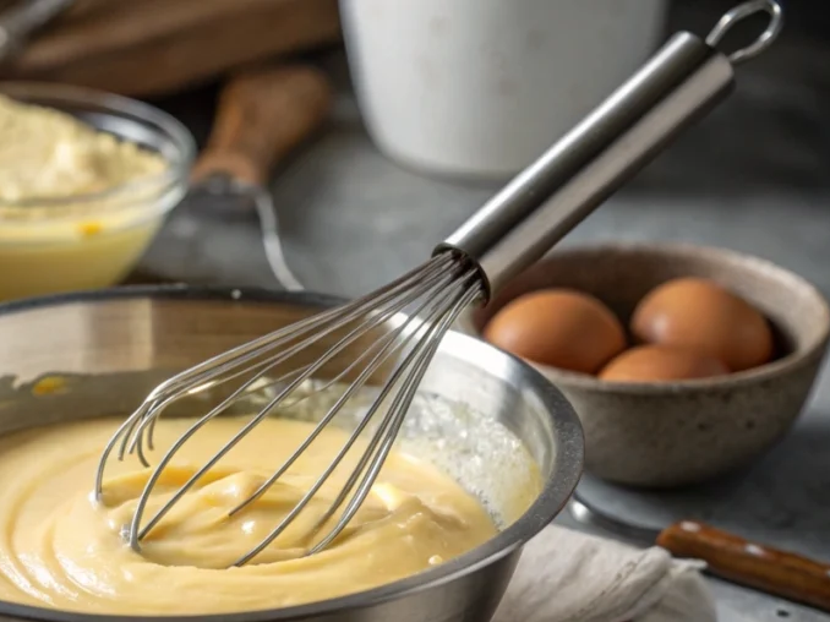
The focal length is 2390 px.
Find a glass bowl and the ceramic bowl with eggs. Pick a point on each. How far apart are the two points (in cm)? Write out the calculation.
Glass bowl: pixel (16, 229), depth ≈ 96.9 cm
Ceramic bowl with eggs: pixel (666, 354), depth ≈ 86.1 cm
Gap across the image ≈ 24.9 cm
Depth gap = 96.9 - 86.1 = 10.8 cm
Total distance = sqrt(gap across the image^2 + depth gap^2) = sqrt(24.9^2 + 10.8^2) = 27.1 cm
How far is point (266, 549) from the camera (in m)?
0.691
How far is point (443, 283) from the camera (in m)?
0.705
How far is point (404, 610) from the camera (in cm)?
63.4
